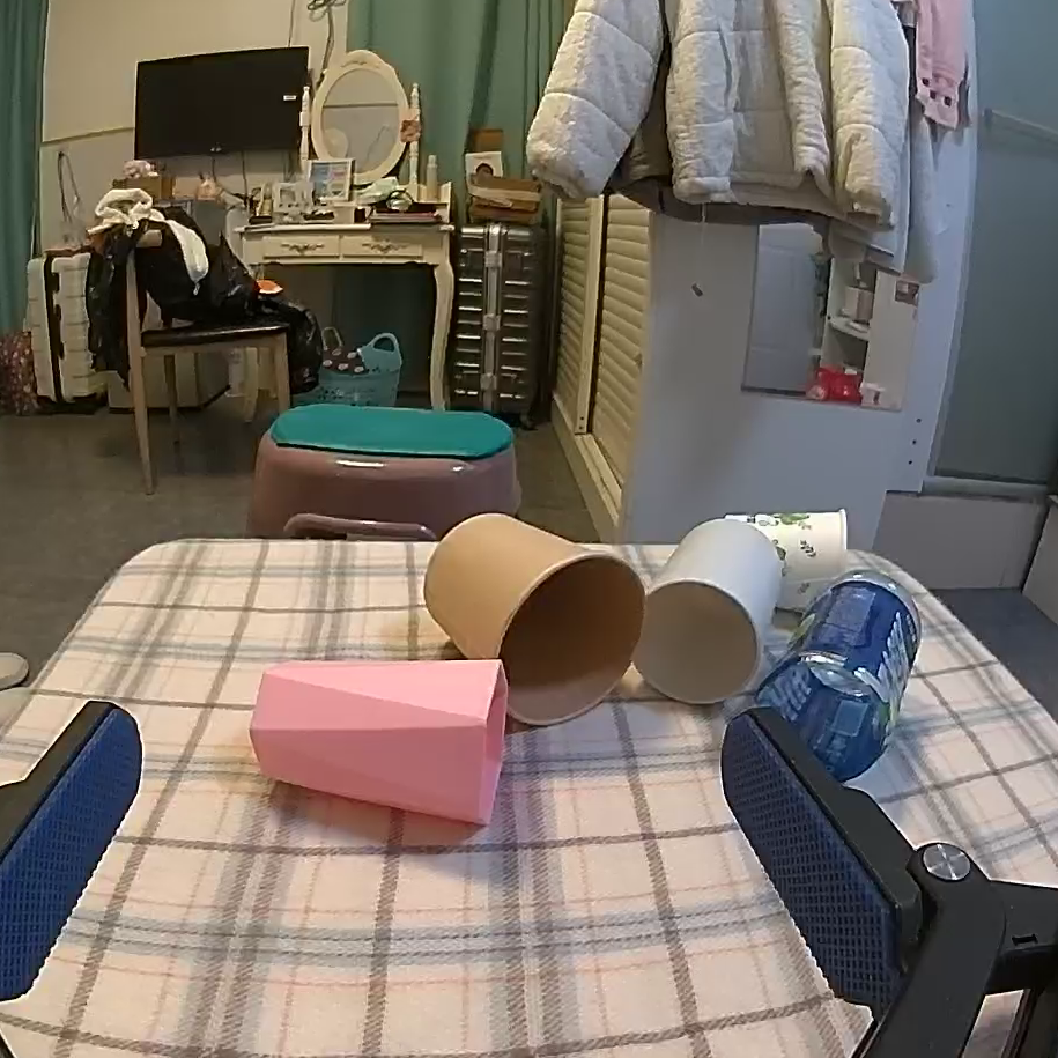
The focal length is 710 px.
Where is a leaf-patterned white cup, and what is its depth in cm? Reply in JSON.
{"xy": [798, 545], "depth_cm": 39.6}
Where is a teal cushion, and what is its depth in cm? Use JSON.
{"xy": [391, 434], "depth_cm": 89.1}
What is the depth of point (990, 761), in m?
0.272
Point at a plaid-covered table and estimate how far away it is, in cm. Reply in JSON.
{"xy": [457, 932], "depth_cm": 22.0}
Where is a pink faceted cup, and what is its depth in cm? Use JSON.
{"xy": [382, 738], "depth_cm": 25.3}
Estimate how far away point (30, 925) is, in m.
0.067
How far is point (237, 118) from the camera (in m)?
2.423
